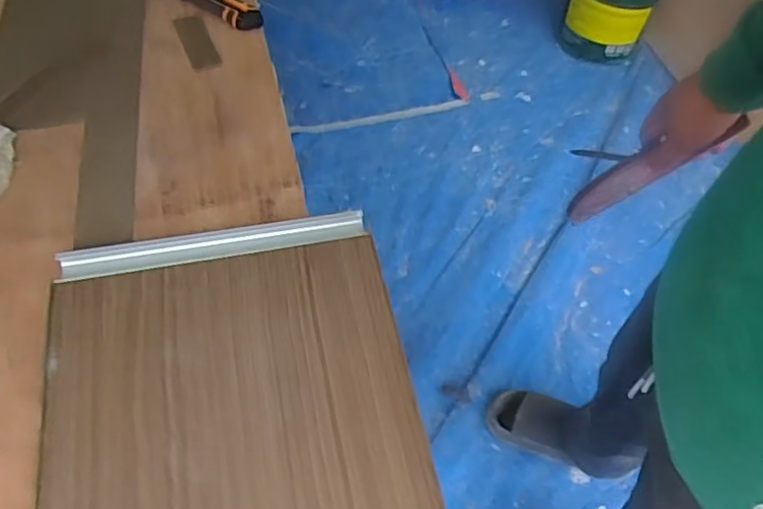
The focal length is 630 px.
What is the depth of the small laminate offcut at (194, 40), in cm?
89.7
